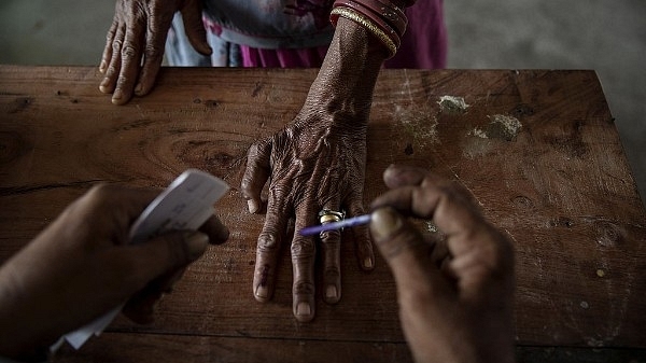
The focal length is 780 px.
Q1. Straight-line distance, the white paper slip at column 158, row 221 to the gold bangle at column 367, row 26? Report lengths in centimeters.
A1. 28.4

Q2. So how far away from us is the white paper slip at column 158, row 221 in this picture? Report lengths in centimeters.
A2. 50.4

Q3. Please compute the straight-line distance between point column 440, row 156 and point column 473, row 117. Report lengths in centimeters.
A3. 5.8

Q4. How far does the gold bangle at column 367, row 26 lie from the point of view of this shot? Report lengths in centimeters.
A4. 68.7

Q5. How far is it from point column 2, row 162 over to point column 55, row 100? Report lengths in centimeters.
A5. 8.3

Q6. Work out how far point column 473, row 117 is from the camera's viewpoint. Report lengths in centimeters.
A6. 71.1

